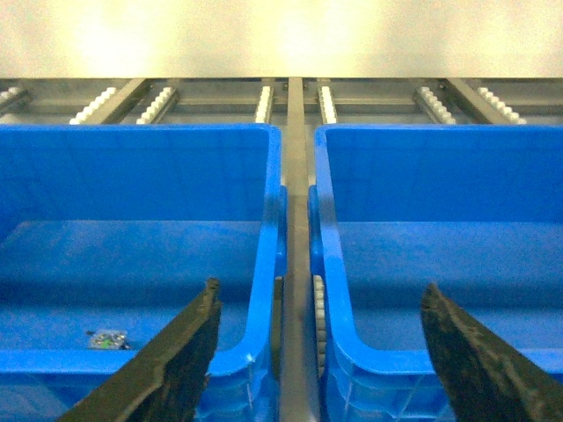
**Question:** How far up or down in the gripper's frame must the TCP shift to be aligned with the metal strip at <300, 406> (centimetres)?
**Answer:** down: 24.4

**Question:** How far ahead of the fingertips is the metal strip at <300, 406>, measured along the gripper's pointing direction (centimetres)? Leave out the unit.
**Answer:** 12.0

